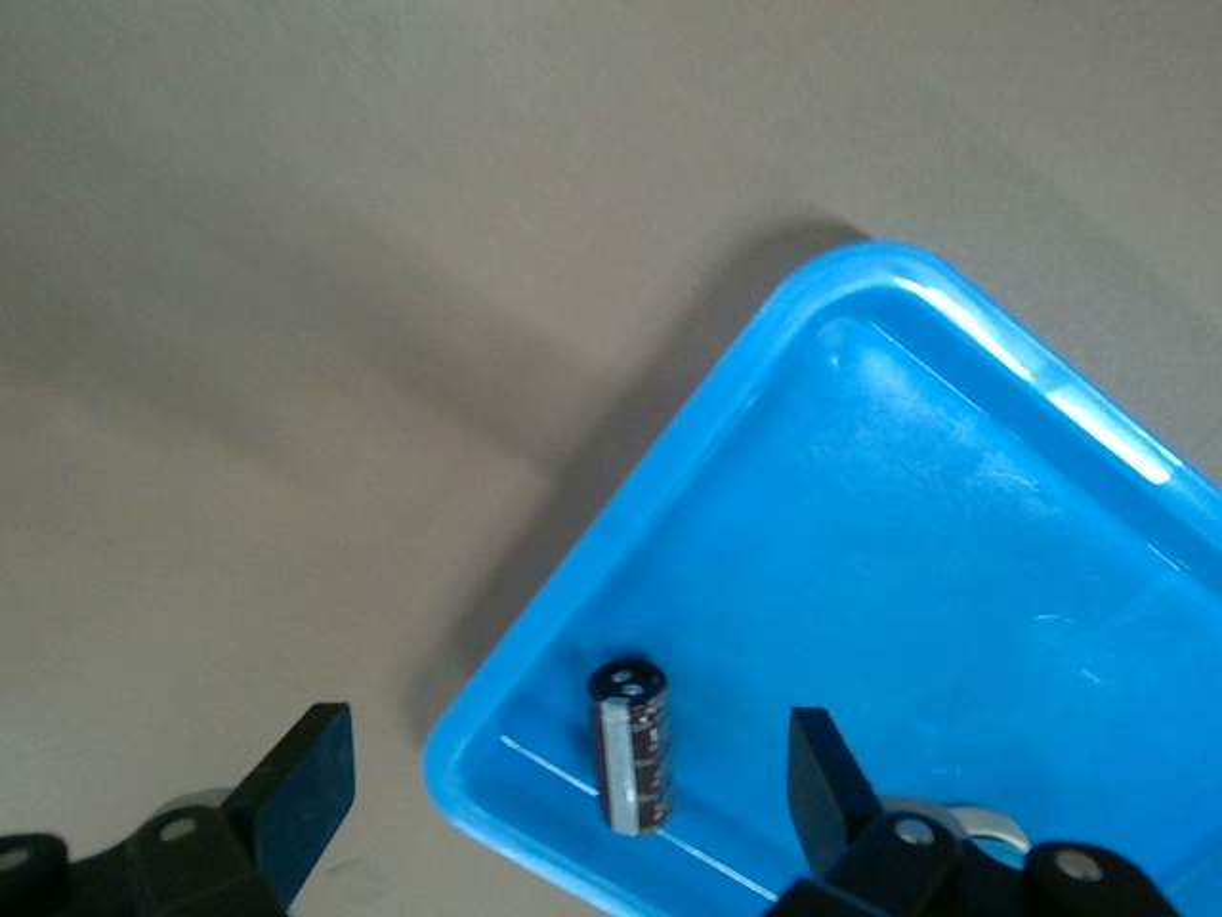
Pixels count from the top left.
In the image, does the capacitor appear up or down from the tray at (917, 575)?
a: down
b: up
a
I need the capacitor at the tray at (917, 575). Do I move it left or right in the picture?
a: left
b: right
b
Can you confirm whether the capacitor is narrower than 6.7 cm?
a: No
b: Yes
b
